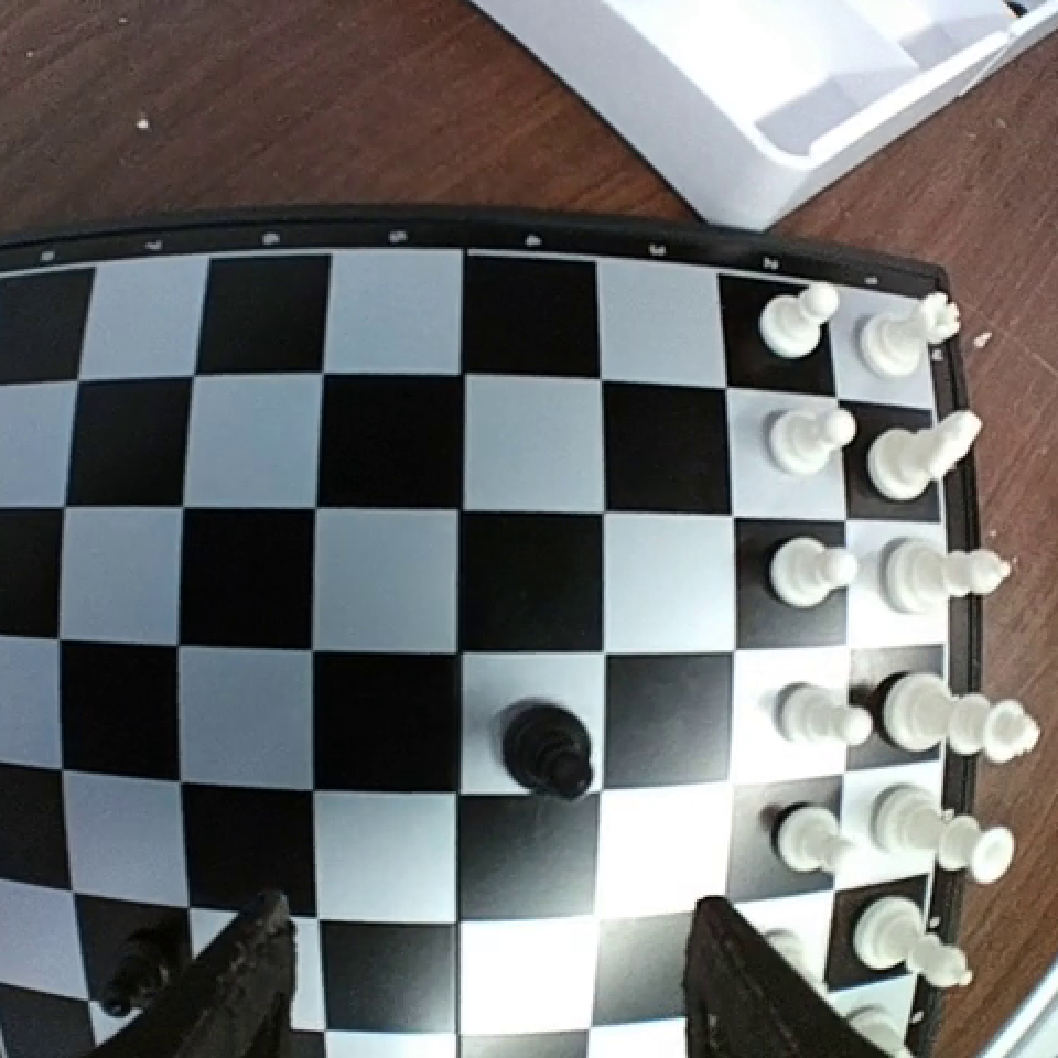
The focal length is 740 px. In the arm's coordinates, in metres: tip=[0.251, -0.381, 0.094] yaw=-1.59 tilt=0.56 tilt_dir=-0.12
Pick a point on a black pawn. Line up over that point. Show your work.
Black pawn: pixel (545, 739)
Going straight down, the gripper lands at: (473, 824)
Offset right in the image ≈ 0.016 m
Offset up in the image ≈ 0.021 m
Image right, in the arm's axes = (cos(yaw), sin(yaw)) = (cos(-1.59), sin(-1.59)) = (-0.019, -1.000)
Image up, in the arm's axes = (-sin(yaw), cos(yaw)) = (1.000, -0.019)
Move = offset right × image right + offset up × image up = 0.016 × (-0.019, -1.000) + 0.021 × (1.000, -0.019) = (0.021, -0.016) m
New position = tip + move = (0.251, -0.381) + (0.021, -0.016) = (0.272, -0.397) m
Distance to move = √(0.021² + (-0.016)²) = 0.026 m
Lined up before moving (within 0.02 m)? 0.026 ≥ 0.02, so no
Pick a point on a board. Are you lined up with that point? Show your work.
Board: pixel (311, 486)
Going straight down, the gripper lands at: (473, 824)
Offset right in the image ≈ -0.036 m
Offset up in the image ≈ 0.075 m
Image right, in the arm's axes = (cos(yaw), sin(yaw)) = (cos(-1.59), sin(-1.59)) = (-0.019, -1.000)
Image up, in the arm's axes = (-sin(yaw), cos(yaw)) = (1.000, -0.019)
Move = offset right × image right + offset up × image up = -0.036 × (-0.019, -1.000) + 0.075 × (1.000, -0.019) = (0.076, 0.035) m
New position = tip + move = (0.251, -0.381) + (0.076, 0.035) = (0.327, -0.346) m
Distance to move = √(0.076² + 0.035²) = 0.084 m
Lined up (within 0.02 m)? 0.084 ≥ 0.02, so no
